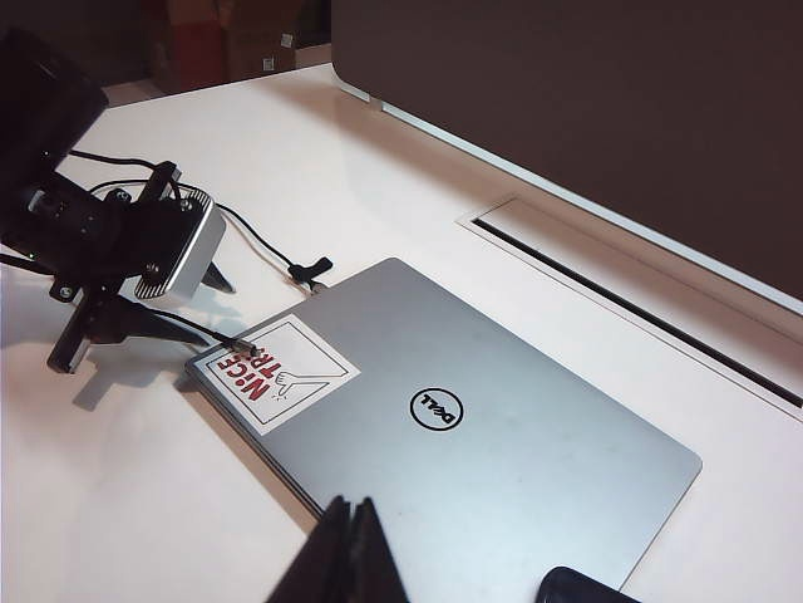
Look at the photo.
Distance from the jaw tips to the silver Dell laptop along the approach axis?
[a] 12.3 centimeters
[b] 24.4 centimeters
[b] 24.4 centimeters
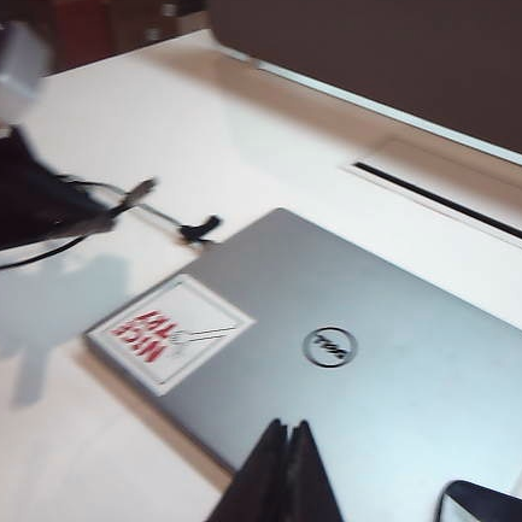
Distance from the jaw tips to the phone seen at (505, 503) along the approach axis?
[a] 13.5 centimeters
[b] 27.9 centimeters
[a] 13.5 centimeters
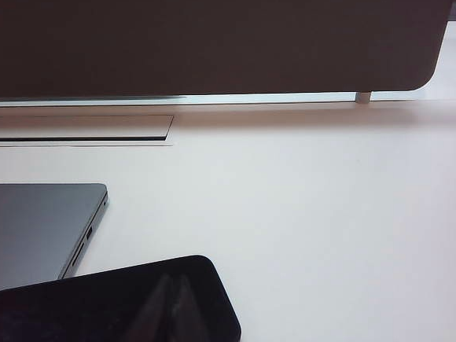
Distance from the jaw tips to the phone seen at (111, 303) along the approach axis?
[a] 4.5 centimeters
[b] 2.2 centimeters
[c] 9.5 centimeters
[c] 9.5 centimeters
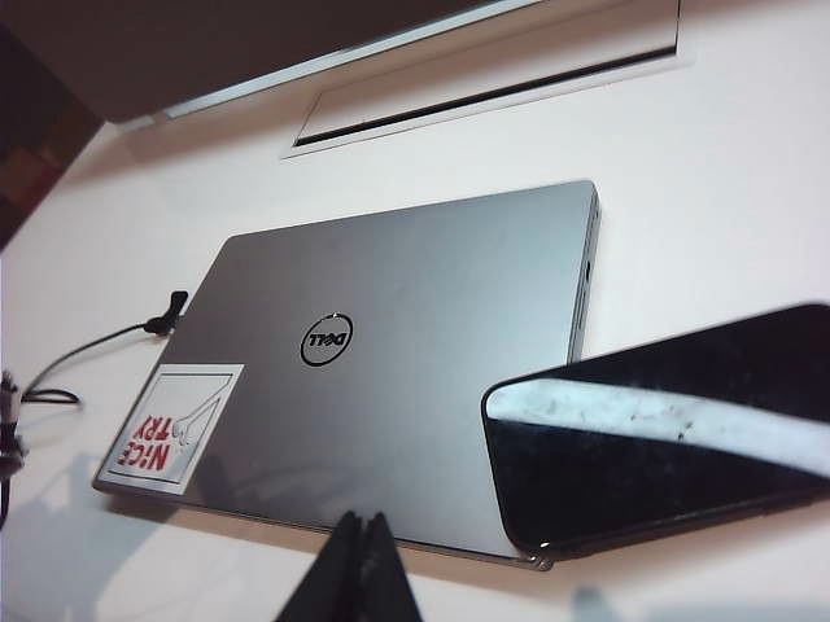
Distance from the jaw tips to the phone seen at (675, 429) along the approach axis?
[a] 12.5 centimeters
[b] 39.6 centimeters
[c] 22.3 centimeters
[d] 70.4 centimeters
[a] 12.5 centimeters
